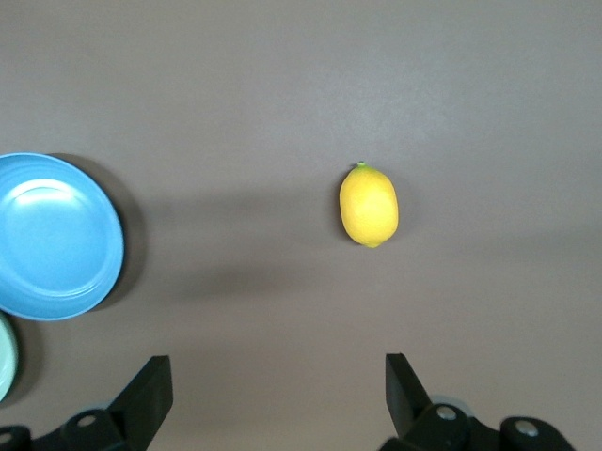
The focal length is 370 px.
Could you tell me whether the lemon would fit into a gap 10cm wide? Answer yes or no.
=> yes
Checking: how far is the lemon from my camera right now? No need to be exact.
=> About 37cm from the camera.
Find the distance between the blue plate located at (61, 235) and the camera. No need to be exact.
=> About 43cm from the camera.
